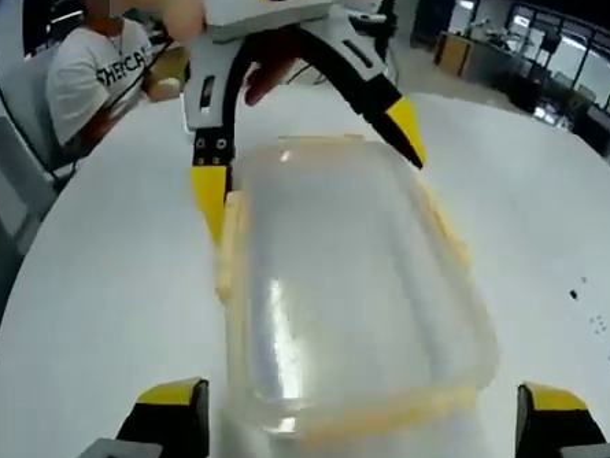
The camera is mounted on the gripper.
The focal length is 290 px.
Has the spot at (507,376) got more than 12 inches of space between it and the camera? no
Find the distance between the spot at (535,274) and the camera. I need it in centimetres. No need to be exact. 20 centimetres
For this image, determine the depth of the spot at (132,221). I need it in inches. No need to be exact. 10 inches
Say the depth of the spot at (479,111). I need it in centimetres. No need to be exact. 51 centimetres
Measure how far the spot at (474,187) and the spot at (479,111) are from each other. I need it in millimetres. 343 millimetres
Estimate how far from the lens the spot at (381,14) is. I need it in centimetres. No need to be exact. 43 centimetres
